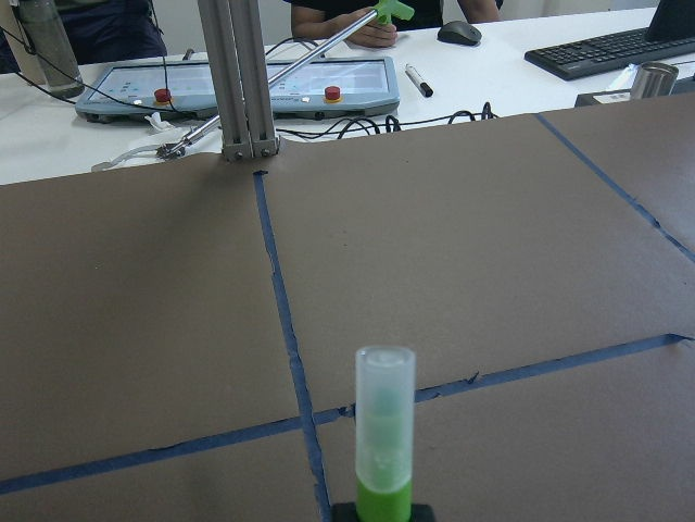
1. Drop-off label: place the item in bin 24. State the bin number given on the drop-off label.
The drop-off label gives bin 24.
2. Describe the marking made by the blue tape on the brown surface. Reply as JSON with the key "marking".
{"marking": "straight lines that cross each other"}
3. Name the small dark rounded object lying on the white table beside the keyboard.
A computer mouse
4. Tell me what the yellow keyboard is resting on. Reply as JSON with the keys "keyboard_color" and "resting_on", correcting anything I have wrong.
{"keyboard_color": "black, not yellow", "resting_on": "white table"}
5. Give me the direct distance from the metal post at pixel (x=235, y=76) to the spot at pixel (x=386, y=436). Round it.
~50 cm
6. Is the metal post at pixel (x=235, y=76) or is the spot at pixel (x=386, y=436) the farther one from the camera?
the metal post
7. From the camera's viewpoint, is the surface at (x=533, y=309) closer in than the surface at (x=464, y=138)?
yes
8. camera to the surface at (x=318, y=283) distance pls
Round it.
~47 cm
